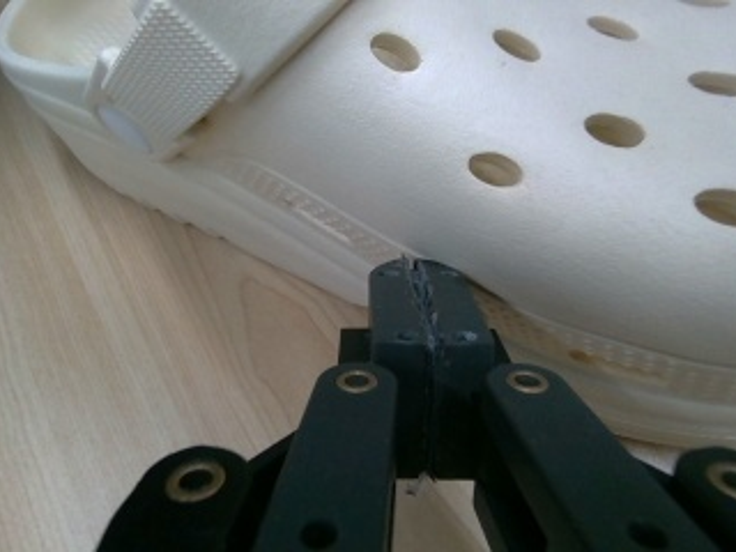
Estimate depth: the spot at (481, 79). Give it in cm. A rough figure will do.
Roughly 10 centimeters from the viewpoint.
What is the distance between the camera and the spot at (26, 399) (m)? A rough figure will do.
Roughly 0.16 meters.
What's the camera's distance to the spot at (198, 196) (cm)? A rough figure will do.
15 centimeters or so.
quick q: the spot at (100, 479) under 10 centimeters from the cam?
No
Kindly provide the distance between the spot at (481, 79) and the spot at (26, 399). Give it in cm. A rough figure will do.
About 16 centimeters apart.
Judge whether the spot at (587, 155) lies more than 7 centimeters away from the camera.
Yes
